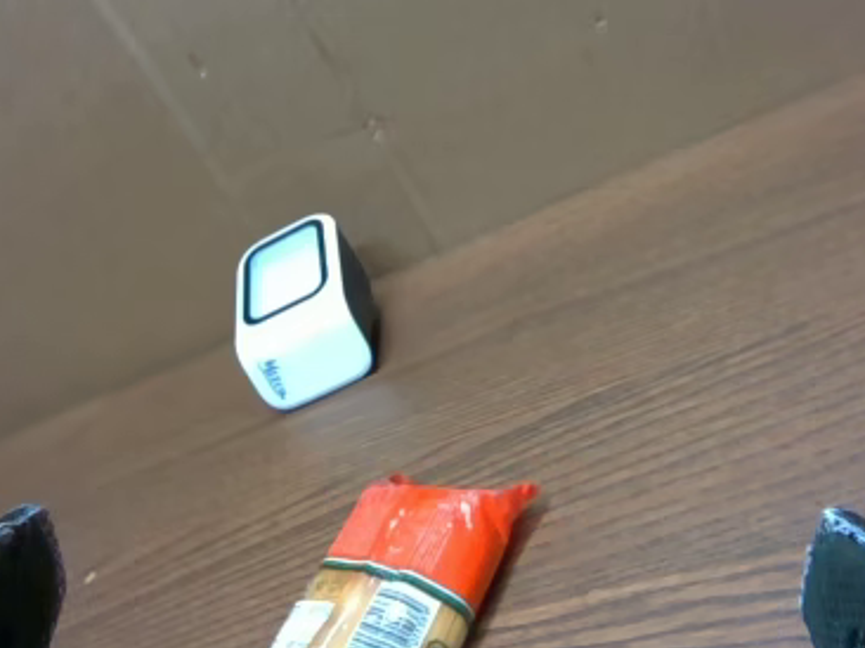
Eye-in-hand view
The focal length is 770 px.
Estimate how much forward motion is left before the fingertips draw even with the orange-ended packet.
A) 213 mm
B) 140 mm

B) 140 mm

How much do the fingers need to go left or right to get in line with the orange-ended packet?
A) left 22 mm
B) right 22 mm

A) left 22 mm

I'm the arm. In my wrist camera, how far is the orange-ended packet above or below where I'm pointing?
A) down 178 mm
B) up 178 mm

A) down 178 mm

